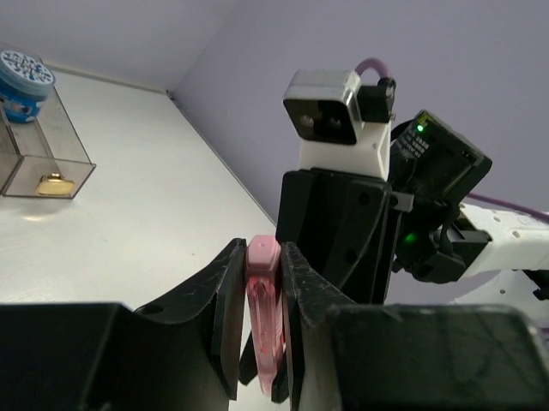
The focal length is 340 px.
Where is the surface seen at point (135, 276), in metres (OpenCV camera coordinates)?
(-0.179, 0.084, 0.425)

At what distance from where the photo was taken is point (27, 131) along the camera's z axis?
452 mm

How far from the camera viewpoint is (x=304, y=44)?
779 millimetres

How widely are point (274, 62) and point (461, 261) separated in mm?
682

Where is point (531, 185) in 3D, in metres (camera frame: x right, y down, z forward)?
(0.501, -0.049, 0.653)

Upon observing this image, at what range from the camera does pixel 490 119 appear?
66.1cm

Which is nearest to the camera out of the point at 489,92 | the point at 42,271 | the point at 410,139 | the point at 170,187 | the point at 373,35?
the point at 410,139

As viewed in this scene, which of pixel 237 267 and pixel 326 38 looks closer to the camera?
pixel 237 267

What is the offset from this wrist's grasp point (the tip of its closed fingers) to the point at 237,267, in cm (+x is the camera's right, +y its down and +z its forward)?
(-0.7, 0.3, -3.8)

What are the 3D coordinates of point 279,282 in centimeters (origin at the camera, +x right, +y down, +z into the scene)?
(0.1, 2.0, 9.4)

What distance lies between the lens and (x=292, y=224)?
0.202m

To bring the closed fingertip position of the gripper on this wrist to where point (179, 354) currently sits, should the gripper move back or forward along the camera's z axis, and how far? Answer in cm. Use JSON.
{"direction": "back", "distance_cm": 10.4}

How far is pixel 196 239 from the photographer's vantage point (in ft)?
1.841

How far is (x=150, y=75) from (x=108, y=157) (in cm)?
38.2

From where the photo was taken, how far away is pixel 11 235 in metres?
0.347

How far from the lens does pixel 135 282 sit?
0.419m

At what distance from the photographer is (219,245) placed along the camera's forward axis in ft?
1.961

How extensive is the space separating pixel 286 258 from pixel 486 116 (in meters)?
0.715

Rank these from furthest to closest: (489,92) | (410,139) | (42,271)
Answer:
(489,92) > (42,271) > (410,139)

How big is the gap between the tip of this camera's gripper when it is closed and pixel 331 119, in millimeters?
92

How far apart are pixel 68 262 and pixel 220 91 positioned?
638mm

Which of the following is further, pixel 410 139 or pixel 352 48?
pixel 352 48

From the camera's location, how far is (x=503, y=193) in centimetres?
67.5

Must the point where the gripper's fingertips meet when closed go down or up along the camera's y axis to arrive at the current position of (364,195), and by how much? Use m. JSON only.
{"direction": "up", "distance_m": 0.025}

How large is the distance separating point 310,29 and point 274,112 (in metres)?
0.204

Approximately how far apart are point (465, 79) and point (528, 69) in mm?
104

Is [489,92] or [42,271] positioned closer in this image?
[42,271]
